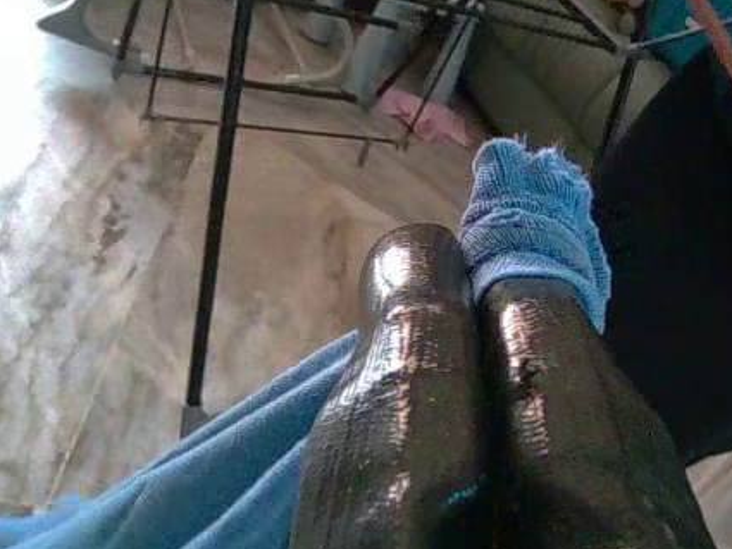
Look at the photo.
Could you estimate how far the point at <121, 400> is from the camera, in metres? 0.887
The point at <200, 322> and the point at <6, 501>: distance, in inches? 10.5
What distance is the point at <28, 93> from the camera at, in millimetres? 1203
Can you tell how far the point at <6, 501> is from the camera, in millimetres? 767
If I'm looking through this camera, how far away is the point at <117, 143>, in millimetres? 1198
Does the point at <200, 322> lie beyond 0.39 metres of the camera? yep
